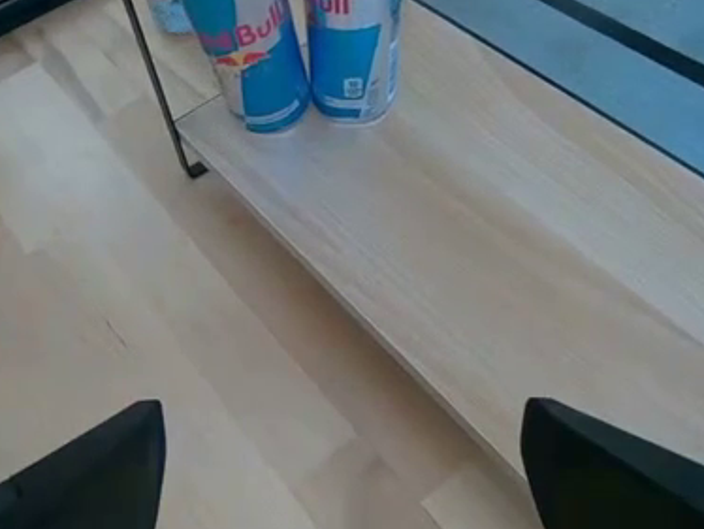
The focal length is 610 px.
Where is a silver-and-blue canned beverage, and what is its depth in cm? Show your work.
Location: (366, 46)
Opposite edges: (309, 54), (398, 54)
Size in pixels = 398 − 309 = 89 px
Physical size ≈ 5.2 cm
Distance = focal length × physical size / size in pixels = 610 × 5.2 / 89 = 35.6 cm
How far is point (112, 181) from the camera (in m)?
0.44
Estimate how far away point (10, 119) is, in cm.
48.8
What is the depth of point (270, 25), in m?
0.31
